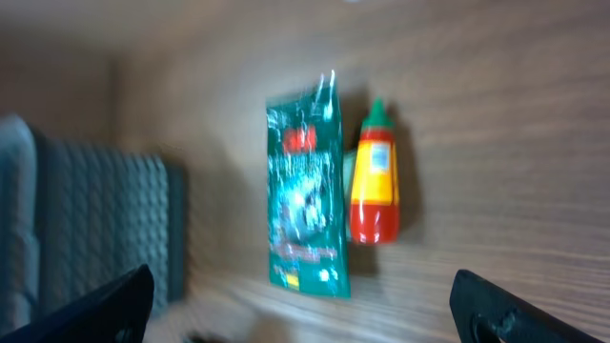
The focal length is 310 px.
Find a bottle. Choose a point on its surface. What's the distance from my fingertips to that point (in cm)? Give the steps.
Where the fingertips would meet: pixel (301, 283), depth: about 9.5 cm
Bottle: pixel (374, 203), depth: about 36.4 cm
Ahead = object depth - fingertip depth = 36.4 - 9.5 = 26.9 cm
Right of the fingertips: about 8.5 cm
Down from the fingertips: about 0.4 cm
Total distance = sqrt(ahead^2 + right^2 + down^2) = sqrt(26.9^2 + 8.5^2 + 0.4^2) = 28.2 cm
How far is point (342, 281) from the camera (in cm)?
39.7
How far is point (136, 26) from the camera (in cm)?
78.7
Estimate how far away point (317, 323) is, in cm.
47.1
